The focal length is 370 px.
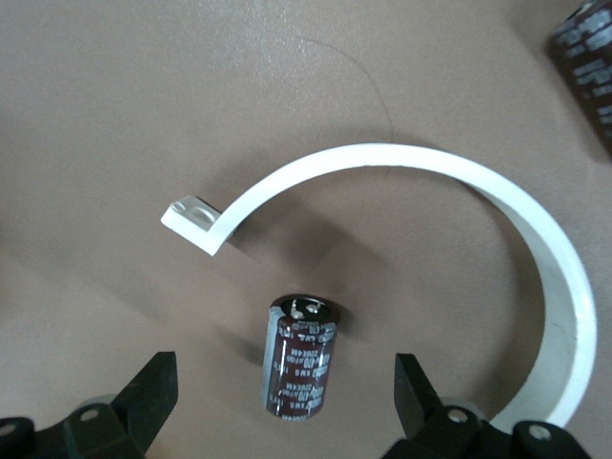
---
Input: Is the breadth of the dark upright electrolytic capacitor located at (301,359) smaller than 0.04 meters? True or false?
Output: true
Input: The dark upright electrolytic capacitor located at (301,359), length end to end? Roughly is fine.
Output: 0.05 meters
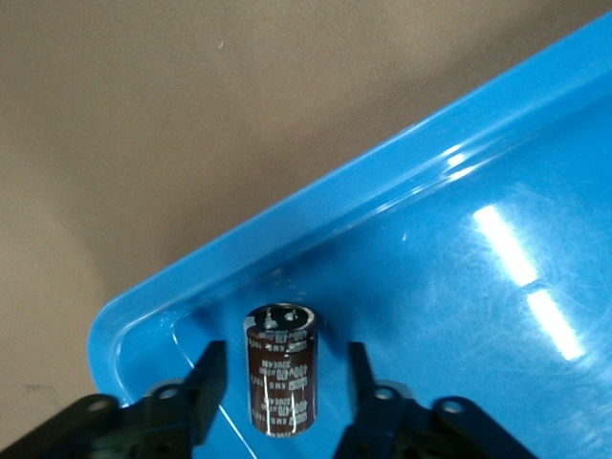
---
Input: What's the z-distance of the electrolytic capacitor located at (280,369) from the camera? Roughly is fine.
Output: 0.14 meters
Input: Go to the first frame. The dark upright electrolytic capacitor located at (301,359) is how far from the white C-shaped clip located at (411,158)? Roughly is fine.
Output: 0.09 meters
